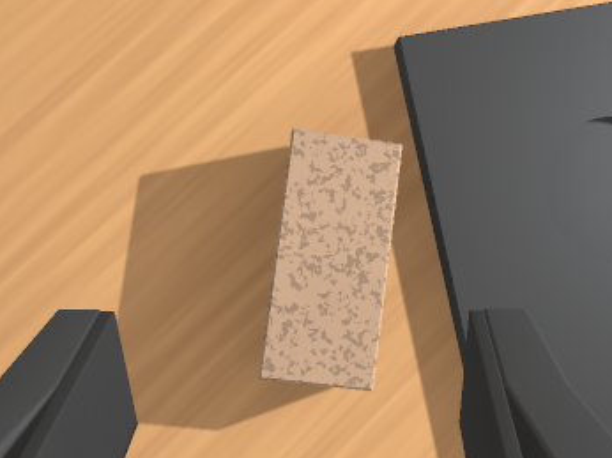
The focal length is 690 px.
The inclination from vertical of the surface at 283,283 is 89°.
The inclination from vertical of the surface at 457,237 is 90°.
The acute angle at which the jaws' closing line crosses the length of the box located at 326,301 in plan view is 83°.
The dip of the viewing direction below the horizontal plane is 85°.
